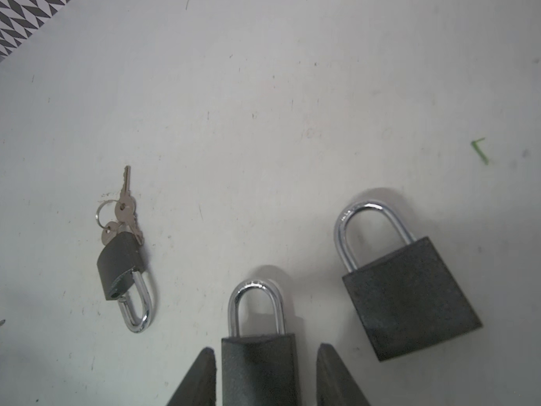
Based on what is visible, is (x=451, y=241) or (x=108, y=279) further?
(x=108, y=279)

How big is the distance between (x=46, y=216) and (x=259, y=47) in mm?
263

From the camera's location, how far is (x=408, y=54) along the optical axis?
0.388 feet

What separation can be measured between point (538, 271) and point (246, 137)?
128 mm

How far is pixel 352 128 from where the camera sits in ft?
0.395

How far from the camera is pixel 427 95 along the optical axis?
4.31 inches

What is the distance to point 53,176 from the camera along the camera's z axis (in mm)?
272

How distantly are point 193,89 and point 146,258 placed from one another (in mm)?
116

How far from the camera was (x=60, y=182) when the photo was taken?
0.259 meters

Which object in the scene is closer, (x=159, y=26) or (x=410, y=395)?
(x=410, y=395)

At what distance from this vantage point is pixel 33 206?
278 mm

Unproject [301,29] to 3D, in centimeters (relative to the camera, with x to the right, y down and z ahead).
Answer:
(1.7, -9.2, 15.3)

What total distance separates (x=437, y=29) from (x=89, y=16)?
423 millimetres

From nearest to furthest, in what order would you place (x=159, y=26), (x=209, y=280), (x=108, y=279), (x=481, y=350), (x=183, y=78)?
(x=481, y=350), (x=209, y=280), (x=108, y=279), (x=183, y=78), (x=159, y=26)

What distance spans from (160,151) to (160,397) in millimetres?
145

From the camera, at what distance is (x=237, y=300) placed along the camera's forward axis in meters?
0.120

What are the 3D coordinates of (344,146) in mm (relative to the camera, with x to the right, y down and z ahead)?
(33, -23, 120)

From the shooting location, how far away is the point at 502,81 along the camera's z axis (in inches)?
3.87

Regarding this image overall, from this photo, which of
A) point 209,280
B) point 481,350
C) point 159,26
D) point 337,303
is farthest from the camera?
point 159,26

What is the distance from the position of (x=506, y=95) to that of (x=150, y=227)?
0.186m

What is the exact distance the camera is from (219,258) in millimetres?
136

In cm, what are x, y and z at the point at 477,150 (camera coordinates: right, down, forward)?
(7.2, -1.7, 9.6)

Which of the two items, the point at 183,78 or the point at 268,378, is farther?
the point at 183,78
